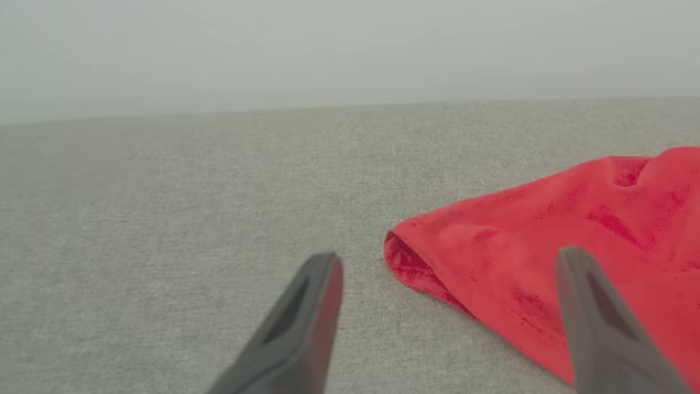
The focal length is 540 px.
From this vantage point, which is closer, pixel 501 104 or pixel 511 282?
pixel 511 282

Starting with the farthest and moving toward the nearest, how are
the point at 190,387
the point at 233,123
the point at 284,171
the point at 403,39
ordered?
the point at 403,39
the point at 233,123
the point at 284,171
the point at 190,387

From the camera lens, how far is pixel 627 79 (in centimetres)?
58.8

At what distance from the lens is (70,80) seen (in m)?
0.632

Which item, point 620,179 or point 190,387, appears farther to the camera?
point 620,179

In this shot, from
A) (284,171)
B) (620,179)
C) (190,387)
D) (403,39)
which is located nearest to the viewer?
(190,387)

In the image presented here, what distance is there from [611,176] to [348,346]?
168mm

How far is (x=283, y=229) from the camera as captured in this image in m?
0.307

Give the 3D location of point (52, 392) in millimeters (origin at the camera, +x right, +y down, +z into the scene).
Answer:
(-121, 81, 243)

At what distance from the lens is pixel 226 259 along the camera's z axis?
293 mm

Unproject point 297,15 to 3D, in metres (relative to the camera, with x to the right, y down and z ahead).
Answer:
(-0.050, -0.181, 0.573)

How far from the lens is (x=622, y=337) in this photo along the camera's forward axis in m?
0.074

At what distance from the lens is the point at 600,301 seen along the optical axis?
82 millimetres

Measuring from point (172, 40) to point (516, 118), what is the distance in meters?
0.373

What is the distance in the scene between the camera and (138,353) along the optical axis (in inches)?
9.91

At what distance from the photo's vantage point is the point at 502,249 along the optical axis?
25.3 centimetres

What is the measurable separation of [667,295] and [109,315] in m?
0.256

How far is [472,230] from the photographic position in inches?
10.39

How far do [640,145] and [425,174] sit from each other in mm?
153

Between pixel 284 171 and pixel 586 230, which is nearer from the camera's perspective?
pixel 586 230

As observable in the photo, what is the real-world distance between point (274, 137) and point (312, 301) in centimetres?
32.2

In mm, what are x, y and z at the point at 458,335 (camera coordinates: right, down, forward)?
(47, 62, 234)

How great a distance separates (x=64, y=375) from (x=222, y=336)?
65mm
